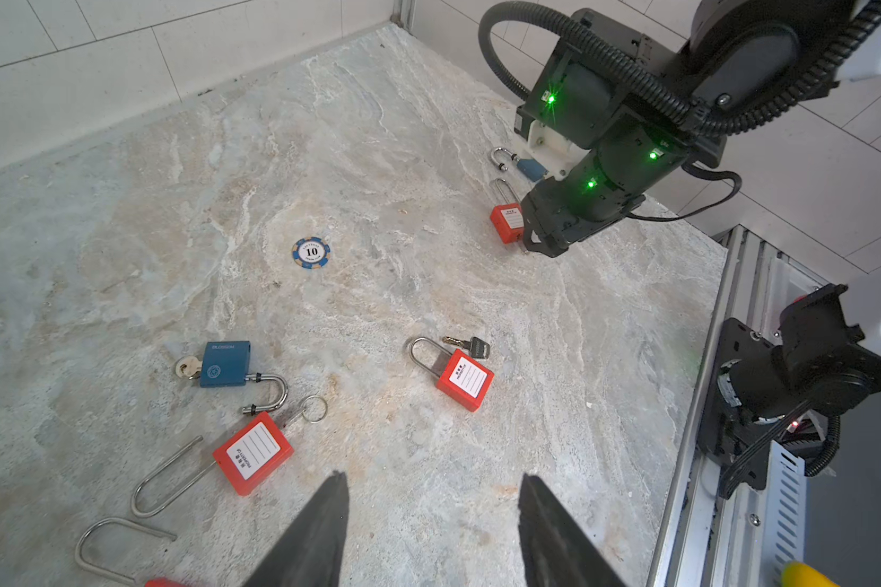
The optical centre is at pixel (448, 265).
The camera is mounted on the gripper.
Quick one: the blue poker chip relative to the gripper fingertips, in inches, axes x right, y up, z backward?
(-5.4, 3.5, -12.0)
Work out the vector from the gripper's fingertips to the small lock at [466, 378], giving x, y, z in inches along the camera axes x right, y up, z backward.
(1.3, -1.2, -9.9)
Suppose the fingertips of the gripper sit at the origin. Along the camera axes, x right, y up, z backward, where is the key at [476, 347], in inches?
(1.9, -0.4, -11.4)
